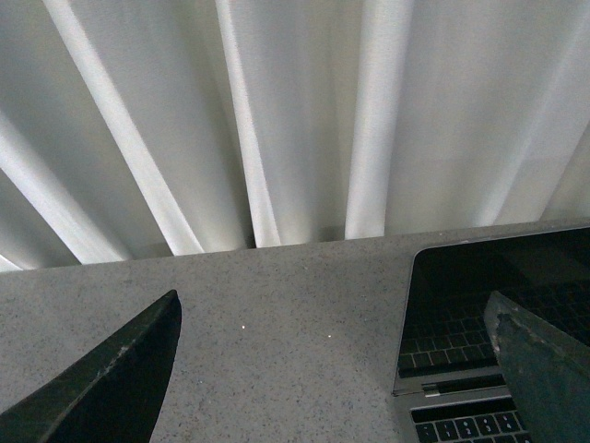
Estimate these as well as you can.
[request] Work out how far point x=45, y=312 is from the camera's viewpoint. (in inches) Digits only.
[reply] 19.1
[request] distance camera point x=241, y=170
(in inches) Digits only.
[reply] 19.1
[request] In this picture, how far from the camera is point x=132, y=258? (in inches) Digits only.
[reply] 21.8
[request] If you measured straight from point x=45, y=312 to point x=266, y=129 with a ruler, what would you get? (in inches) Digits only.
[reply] 15.2
